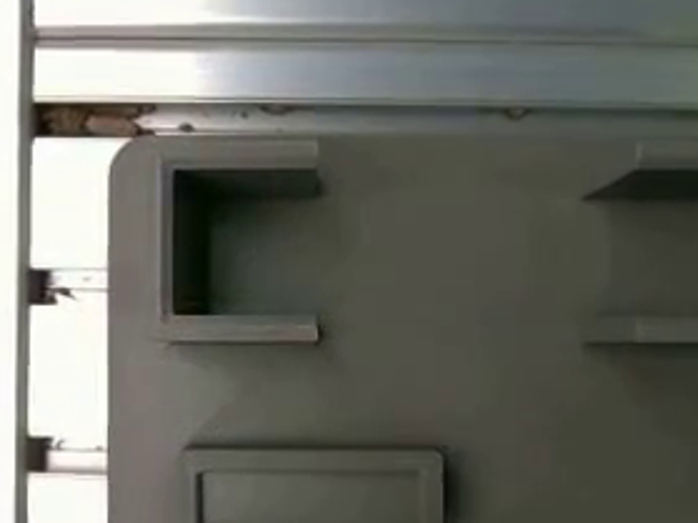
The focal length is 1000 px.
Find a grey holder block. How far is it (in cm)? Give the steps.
Pixel: (238, 489)
Edges: (188, 490), (441, 490)
Apparent size = 441 − 188 = 253 px
Actual size ≈ 5.5 cm
Depth = focal length × actual size / apparent size = 1000 × 5.5 / 253 = 21.7 cm
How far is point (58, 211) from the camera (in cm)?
23.6
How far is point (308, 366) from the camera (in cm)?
22.8
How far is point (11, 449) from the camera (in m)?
0.237
